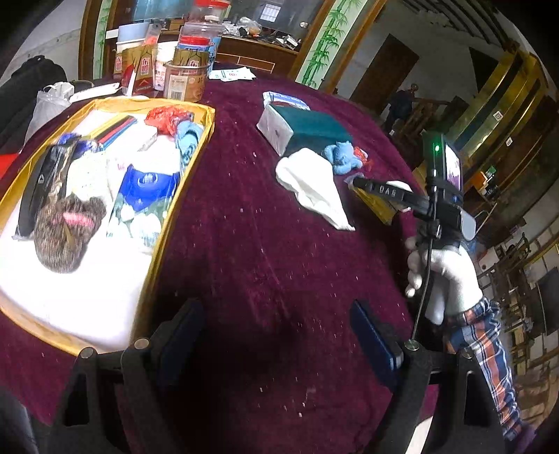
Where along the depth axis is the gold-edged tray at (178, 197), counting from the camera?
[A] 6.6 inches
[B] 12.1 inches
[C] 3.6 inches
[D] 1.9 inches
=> A
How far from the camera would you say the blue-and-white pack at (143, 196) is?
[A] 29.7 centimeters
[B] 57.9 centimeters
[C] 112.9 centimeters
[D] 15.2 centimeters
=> D
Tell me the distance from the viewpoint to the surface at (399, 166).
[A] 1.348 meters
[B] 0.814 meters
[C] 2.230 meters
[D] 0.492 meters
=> D
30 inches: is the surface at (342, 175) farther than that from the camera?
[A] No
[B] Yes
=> A
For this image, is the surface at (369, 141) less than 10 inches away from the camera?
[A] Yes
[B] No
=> B
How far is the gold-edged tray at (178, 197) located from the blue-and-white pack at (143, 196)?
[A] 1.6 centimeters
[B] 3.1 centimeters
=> B
